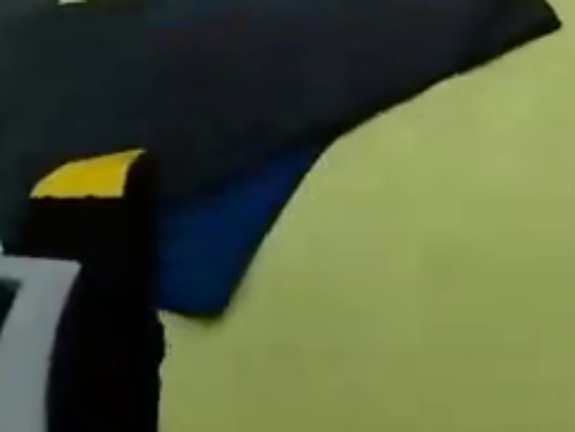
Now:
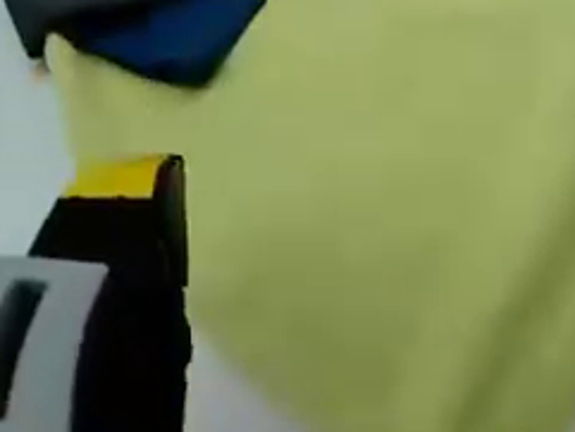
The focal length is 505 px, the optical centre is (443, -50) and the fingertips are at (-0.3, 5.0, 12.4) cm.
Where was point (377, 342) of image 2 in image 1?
out of view
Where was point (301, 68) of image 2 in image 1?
[328, 296]
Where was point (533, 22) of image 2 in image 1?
out of view
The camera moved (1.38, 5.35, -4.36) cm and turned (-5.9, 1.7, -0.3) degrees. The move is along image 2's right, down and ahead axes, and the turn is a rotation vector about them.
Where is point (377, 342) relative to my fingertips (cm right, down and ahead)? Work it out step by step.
Same point in image 1: out of view, so can't triangulate
Estimated depth ≈ 11.3 cm
Right of the camera ≈ -1.9 cm
Down from the camera ≈ 11.4 cm
From the fingertips = (right, down, depth) - fingertips = (-1.9, 11.4, 11.3) - (-0.3, 5.0, 12.4) = (-1.6, 6.4, -1.1) cm
Between the fingers? no
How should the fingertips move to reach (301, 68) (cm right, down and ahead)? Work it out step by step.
Same point in image 1: (328, 296)
Lens distortion: too large to triangulate
Estimated depth ≈ 18.5 cm
Right of the camera ≈ -5.4 cm
Down from the camera ≈ 4.5 cm
From the fingertips = (right, down, depth) - fingertips = (-5.4, 4.5, 18.5) - (-0.3, 5.0, 12.4) = (-5.1, -0.5, 6.1) cm
Between the fingers? no
